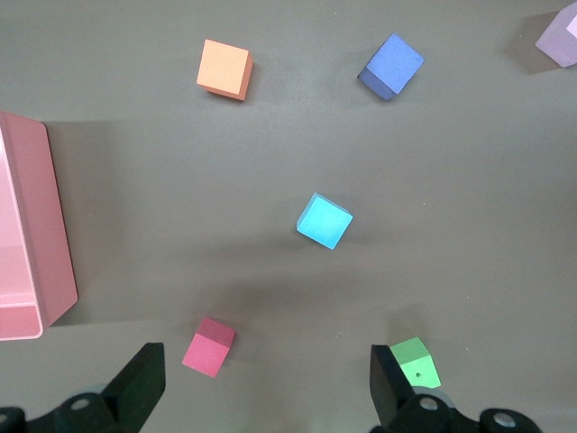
what depth is the block at (323, 221) at
(Unit: inches) No need to be exact. Digits only.
Answer: 20
For the block at (323, 221), what's the left/right correction for the gripper in inches? No need to be exact. Digits only. Count right as positive.
Answer: +2
